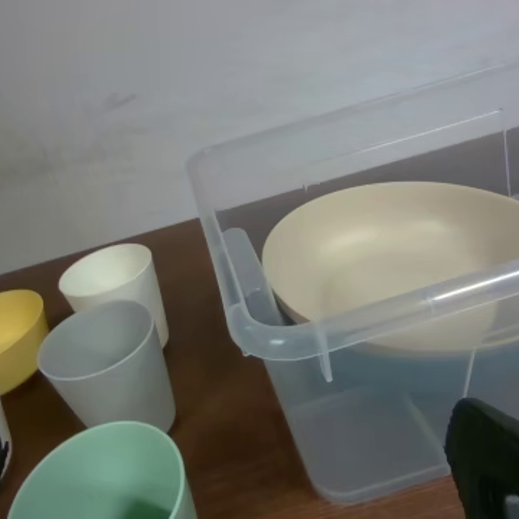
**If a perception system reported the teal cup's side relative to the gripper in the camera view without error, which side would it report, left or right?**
left

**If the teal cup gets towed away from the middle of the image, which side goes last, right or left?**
right

